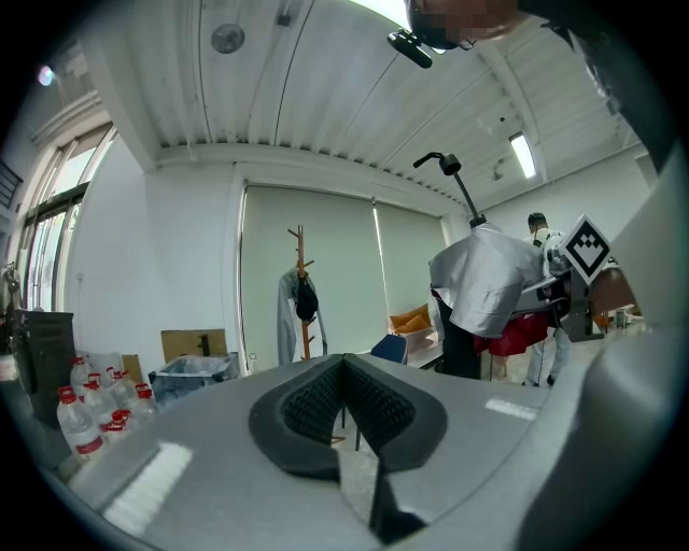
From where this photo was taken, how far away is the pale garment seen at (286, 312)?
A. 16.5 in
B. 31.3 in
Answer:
B.
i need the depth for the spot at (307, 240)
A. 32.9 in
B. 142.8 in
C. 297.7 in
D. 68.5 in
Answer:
D.
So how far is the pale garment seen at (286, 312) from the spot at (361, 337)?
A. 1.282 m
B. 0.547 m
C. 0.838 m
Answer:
A.
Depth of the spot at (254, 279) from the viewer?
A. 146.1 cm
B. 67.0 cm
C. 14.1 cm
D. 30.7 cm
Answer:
A.
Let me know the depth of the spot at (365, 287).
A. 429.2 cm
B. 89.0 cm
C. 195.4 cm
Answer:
C.
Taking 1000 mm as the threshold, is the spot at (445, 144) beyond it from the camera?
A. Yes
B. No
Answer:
A.
